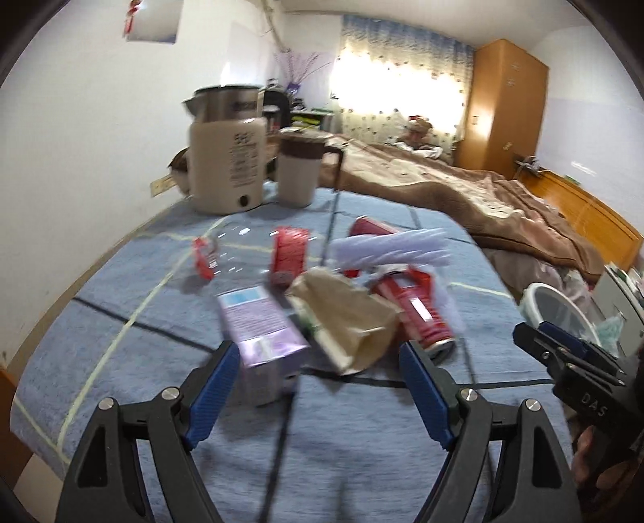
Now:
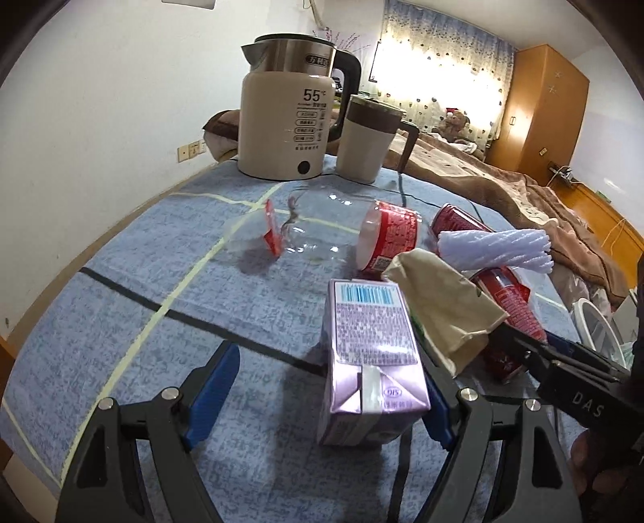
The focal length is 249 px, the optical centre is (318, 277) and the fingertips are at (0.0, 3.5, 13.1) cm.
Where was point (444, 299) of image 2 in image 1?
[340, 305]
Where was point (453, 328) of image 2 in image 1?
[349, 329]
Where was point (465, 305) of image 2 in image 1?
[358, 308]
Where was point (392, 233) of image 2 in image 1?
[284, 251]
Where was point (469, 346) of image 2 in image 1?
[371, 342]
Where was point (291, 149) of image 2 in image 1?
[230, 187]
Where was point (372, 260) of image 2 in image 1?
[273, 275]
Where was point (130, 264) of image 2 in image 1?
[107, 293]
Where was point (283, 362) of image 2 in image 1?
[204, 351]
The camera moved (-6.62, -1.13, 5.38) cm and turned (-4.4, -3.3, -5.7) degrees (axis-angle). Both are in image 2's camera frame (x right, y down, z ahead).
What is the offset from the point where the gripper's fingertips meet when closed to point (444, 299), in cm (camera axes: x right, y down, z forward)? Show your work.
Match in image 1: (340, 305)
Lens distortion: too large to triangulate
Estimated depth ~ 15.2 cm
Right of the camera ~ 8.5 cm
Down from the camera ~ 1.5 cm
Offset = (right, down, depth) - fingertips = (8.5, 1.5, 15.2) - (0.0, 3.5, 13.1) = (8.5, -2.0, 2.1) cm
Is that point where the fingertips would close? no
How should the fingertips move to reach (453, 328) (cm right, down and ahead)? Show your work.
Match in image 1: (349, 329)
Lens distortion: too large to triangulate
Estimated depth ~ 14.5 cm
Right of the camera ~ 9.0 cm
Down from the camera ~ 3.4 cm
Offset = (right, down, depth) - fingertips = (9.0, 3.4, 14.5) - (0.0, 3.5, 13.1) = (9.0, -0.1, 1.4) cm
Is that point where the fingertips would close? no
